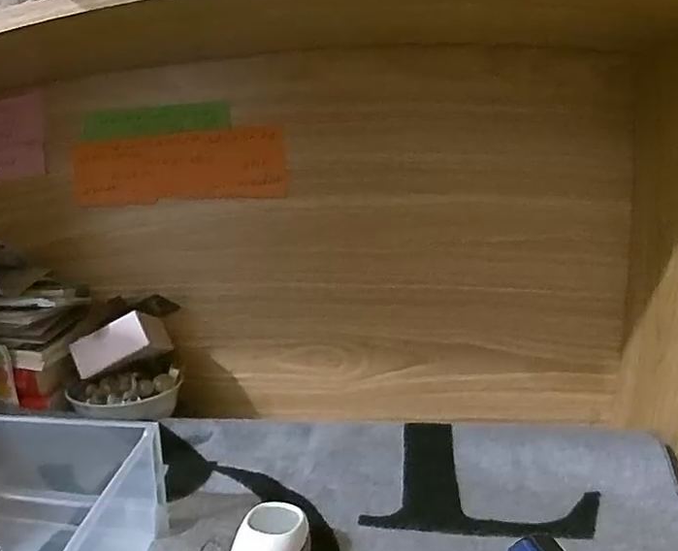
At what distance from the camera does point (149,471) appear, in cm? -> It's about 33.2 cm away.
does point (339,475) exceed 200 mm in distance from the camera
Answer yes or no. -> Yes
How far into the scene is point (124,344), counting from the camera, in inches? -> Approximately 19.0 in.
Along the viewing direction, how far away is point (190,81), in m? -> That's 0.511 m.
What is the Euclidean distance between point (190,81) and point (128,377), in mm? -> That's roughly 270 mm.
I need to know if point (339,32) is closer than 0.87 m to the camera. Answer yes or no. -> Yes
